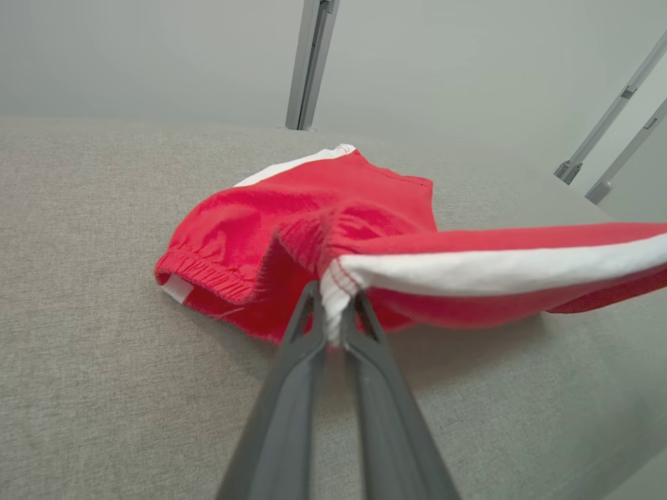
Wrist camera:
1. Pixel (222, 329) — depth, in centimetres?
~22.7 cm
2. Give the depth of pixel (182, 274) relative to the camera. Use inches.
~8.0 in
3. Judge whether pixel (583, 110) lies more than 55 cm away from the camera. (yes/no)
yes
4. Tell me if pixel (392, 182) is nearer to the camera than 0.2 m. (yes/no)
no
